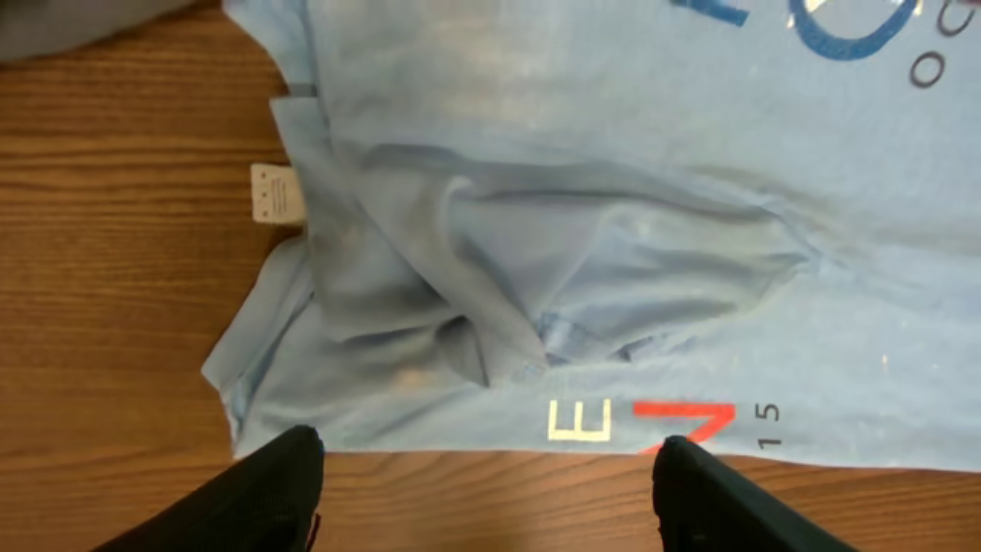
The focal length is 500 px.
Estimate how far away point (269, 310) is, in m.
0.237
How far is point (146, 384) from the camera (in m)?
0.254
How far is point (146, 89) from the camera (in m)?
0.204
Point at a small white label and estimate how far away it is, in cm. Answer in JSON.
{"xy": [278, 206], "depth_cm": 22.4}
